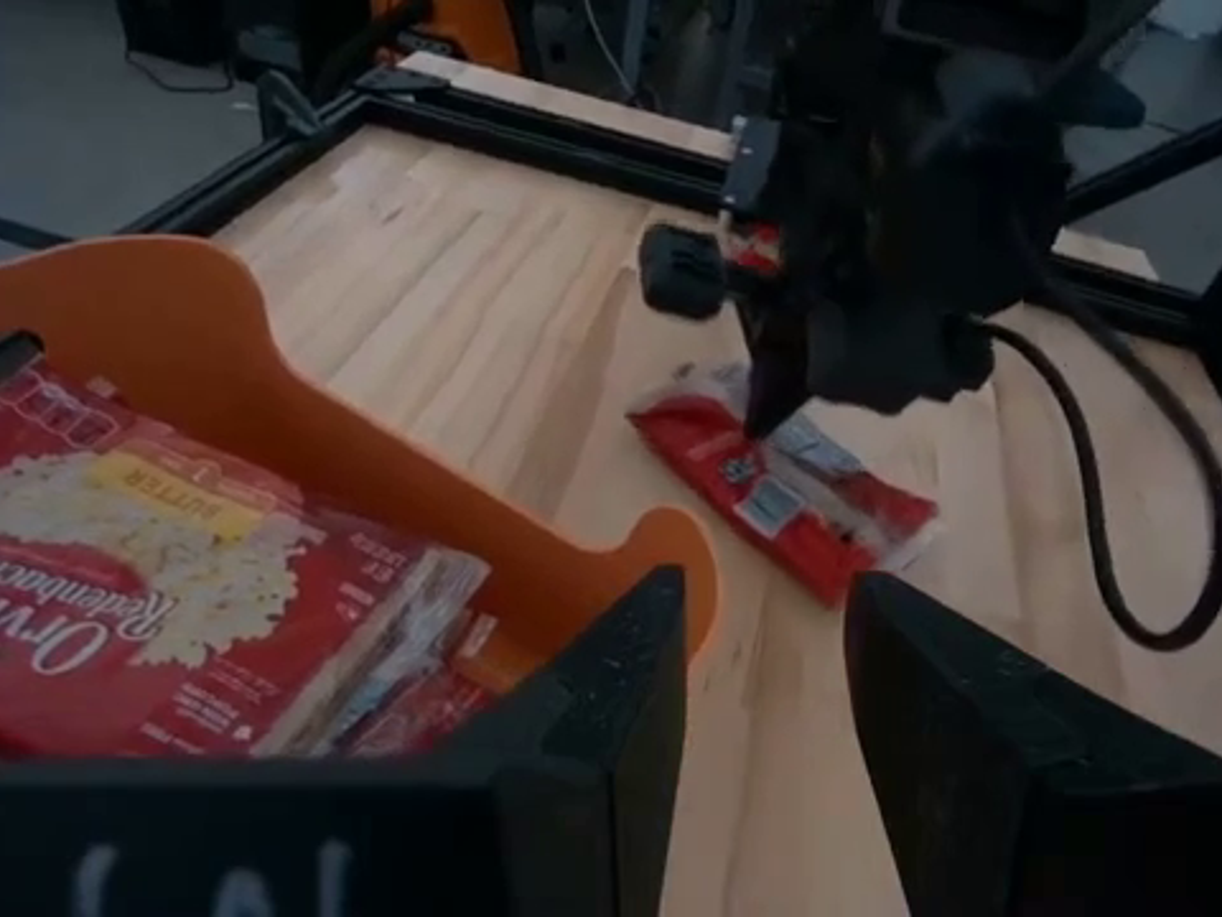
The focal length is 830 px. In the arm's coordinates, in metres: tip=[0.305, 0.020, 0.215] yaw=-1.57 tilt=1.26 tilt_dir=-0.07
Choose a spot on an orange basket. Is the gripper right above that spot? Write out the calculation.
Orange basket: at (217, 332)
Spot straight below the gripper: below the image
Error right in the image ≈ -0.186 m
Error up in the image ≈ 0.217 m
Image right, in the arm's axes = (cos(yaw), sin(yaw)) = (cos(-1.57), sin(-1.57)) = (0.001, -1.000)
Image up, in the arm's axes = (-sin(yaw), cos(yaw)) = (1.000, 0.001)
Move = error right * image right + error up * image up = -0.186 * (0.001, -1.000) + 0.217 * (1.000, 0.001) = (0.217, 0.186) m
Target = tip + move = (0.305, 0.020) + (0.217, 0.186) = (0.522, 0.206) m
Length of the move = sqrt(0.217^2 + 0.186^2) = 0.286 m
Lined up (within 0.02 m)? 0.286 >= 0.02, so no
